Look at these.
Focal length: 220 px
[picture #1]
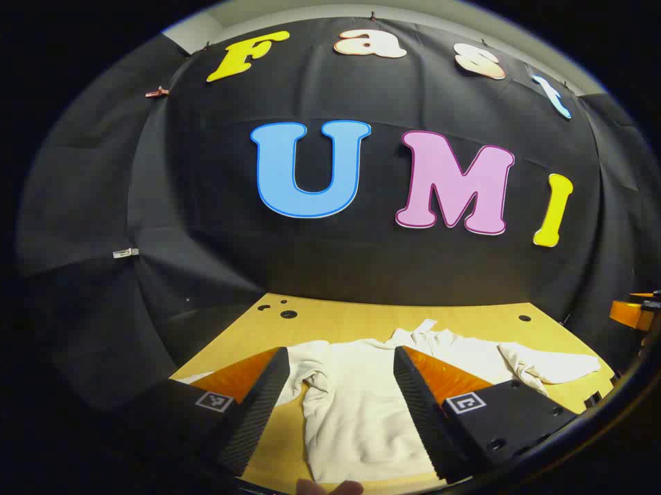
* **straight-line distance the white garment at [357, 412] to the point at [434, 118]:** 0.779 m.
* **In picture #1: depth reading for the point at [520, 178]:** 0.445 m.
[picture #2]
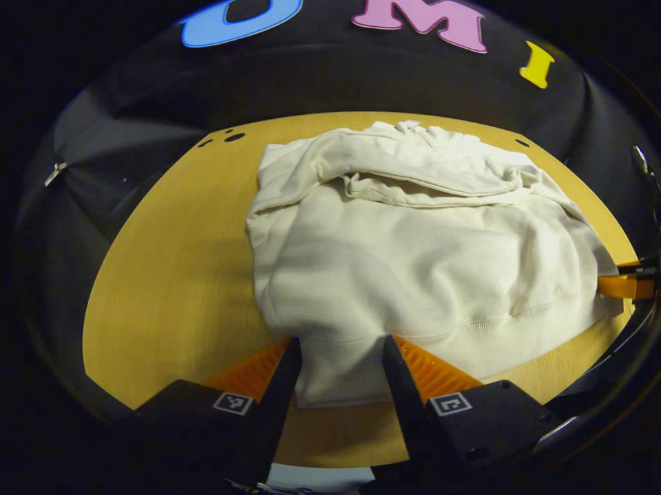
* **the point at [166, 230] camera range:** 0.259 m.
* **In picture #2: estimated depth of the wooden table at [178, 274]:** 0.204 m.
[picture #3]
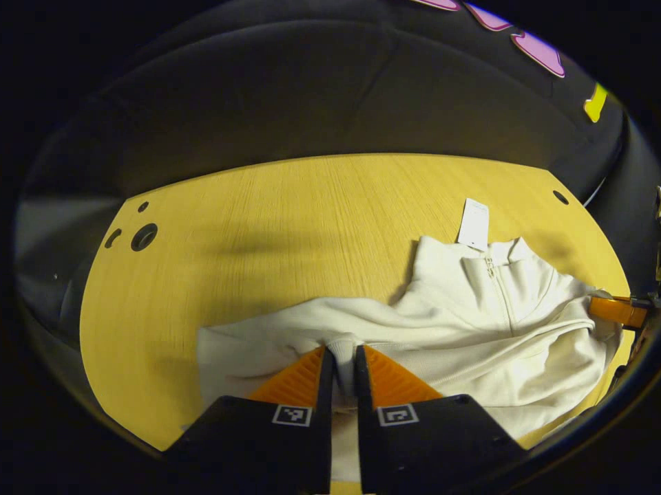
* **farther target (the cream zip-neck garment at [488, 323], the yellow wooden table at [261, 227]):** The yellow wooden table.
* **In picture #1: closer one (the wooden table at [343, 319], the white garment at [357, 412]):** The white garment.
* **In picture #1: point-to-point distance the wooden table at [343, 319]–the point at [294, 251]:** 0.288 m.
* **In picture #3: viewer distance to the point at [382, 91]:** 0.212 m.
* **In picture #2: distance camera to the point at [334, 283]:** 0.162 m.
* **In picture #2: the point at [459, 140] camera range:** 0.305 m.
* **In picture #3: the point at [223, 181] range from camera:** 0.319 m.
